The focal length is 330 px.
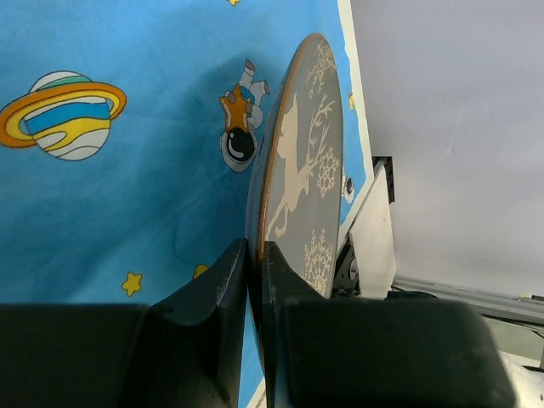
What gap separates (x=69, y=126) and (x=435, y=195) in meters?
0.59

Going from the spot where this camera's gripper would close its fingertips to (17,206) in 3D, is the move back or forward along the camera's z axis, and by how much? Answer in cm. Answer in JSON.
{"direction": "back", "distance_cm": 2.1}

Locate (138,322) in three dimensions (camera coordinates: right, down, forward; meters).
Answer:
(-0.016, 0.014, 0.040)

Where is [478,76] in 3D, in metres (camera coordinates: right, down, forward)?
(0.288, -0.182, 0.451)

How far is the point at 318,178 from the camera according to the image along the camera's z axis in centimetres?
24.6

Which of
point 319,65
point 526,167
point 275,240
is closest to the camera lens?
point 275,240

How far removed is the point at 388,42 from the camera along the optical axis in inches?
18.75

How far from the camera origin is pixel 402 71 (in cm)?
49.0

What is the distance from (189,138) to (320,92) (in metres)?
0.09

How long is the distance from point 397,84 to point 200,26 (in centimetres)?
39.7

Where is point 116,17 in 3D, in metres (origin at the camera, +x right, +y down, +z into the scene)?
(-0.072, -0.090, 0.154)

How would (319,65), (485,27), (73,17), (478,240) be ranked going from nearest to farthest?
(73,17) < (319,65) < (485,27) < (478,240)

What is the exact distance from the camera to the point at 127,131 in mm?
164

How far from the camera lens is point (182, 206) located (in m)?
0.20

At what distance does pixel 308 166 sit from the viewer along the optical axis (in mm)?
224

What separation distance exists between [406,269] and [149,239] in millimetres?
664

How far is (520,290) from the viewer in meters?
0.63

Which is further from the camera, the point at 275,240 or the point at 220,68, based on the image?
the point at 220,68

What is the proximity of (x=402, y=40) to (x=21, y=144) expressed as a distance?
0.49 metres

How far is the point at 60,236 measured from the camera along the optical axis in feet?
0.47

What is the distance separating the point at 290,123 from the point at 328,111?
2.67 inches

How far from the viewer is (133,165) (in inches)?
6.65

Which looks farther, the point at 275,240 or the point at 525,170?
the point at 525,170

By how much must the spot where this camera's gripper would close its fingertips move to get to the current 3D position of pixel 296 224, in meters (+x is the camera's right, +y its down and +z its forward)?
(0.023, -0.007, 0.066)

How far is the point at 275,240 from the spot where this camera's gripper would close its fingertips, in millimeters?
37

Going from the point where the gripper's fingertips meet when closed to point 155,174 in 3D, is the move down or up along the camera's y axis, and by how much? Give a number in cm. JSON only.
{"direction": "up", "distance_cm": 3.6}

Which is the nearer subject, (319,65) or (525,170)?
(319,65)
